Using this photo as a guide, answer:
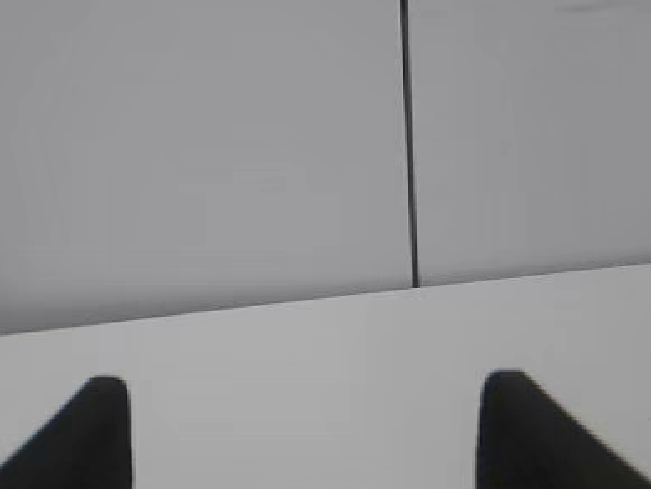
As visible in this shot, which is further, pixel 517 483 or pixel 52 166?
pixel 52 166

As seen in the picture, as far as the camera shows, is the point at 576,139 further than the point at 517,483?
Yes

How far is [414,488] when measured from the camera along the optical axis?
0.482 metres

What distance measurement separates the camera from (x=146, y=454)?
53.0 centimetres

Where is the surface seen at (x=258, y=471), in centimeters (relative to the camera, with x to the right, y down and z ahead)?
(-4.1, 13.7, 50.7)

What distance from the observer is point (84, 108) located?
1.920 feet

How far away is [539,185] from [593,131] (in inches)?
2.19

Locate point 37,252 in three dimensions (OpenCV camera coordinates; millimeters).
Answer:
(-226, 6, 638)

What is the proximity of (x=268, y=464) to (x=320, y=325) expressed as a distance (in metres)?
0.151

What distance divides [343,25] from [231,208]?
16.4cm

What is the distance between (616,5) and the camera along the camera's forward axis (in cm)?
58.0

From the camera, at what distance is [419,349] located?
60.1 cm

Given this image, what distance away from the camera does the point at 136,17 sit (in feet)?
1.826

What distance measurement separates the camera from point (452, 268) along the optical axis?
0.672 metres

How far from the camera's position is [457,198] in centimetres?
64.2

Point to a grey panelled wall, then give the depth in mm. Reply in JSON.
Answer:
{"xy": [171, 69], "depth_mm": 576}

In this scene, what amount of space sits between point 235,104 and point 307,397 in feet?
0.703
